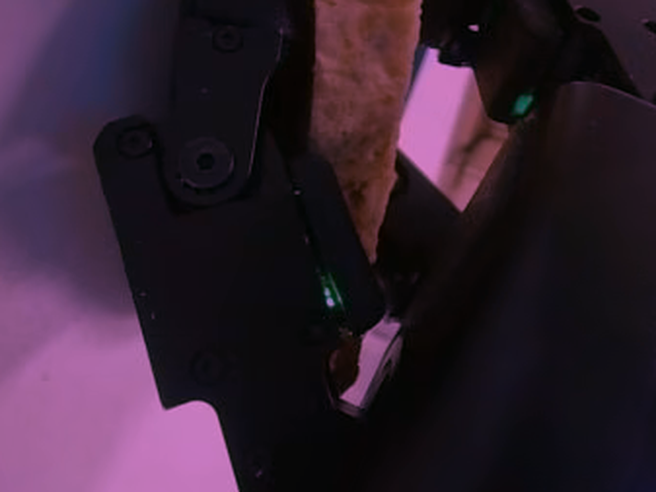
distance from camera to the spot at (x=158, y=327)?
About 8.1cm from the camera.
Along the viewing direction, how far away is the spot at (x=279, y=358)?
Roughly 8.0cm from the viewpoint.
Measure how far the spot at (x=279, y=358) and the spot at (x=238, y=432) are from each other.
It's about 1.0cm.
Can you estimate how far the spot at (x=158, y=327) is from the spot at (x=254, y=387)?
About 1.5cm.
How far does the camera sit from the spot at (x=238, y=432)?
I'd estimate 7.8cm.
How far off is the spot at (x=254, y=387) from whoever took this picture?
It's 8.0cm away.
